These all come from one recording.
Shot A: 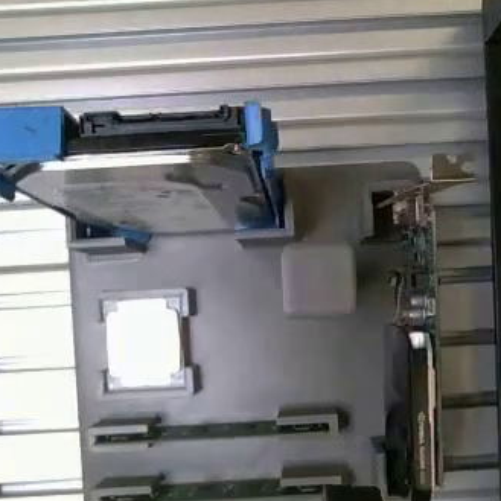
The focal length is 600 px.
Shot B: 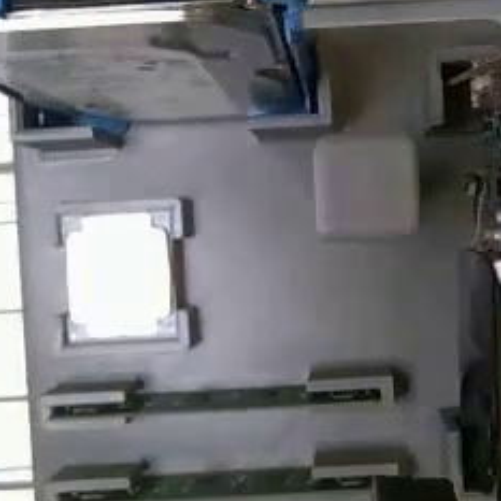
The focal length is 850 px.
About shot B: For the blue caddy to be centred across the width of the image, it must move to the right.
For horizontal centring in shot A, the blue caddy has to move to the right.
